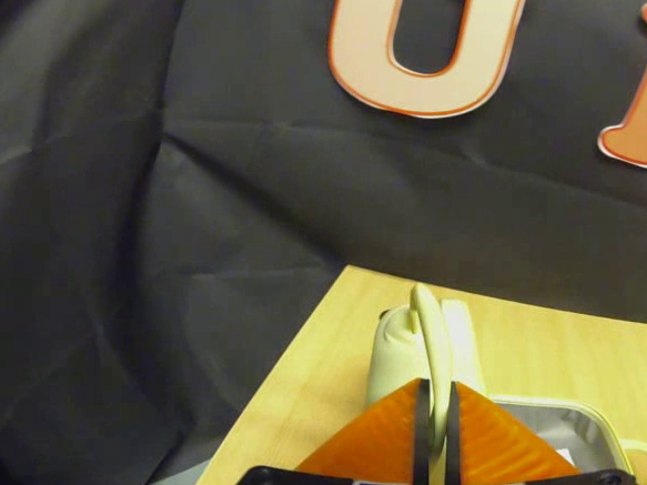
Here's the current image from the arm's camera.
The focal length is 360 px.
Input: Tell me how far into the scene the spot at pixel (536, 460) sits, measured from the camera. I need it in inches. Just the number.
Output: 2.8
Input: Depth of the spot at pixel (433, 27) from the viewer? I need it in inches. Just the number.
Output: 17.6
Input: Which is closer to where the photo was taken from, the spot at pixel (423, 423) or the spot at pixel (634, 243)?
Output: spot at pixel (423, 423)
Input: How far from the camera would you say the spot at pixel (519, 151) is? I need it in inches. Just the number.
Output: 20.1
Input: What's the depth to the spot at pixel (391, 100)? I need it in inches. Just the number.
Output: 21.0
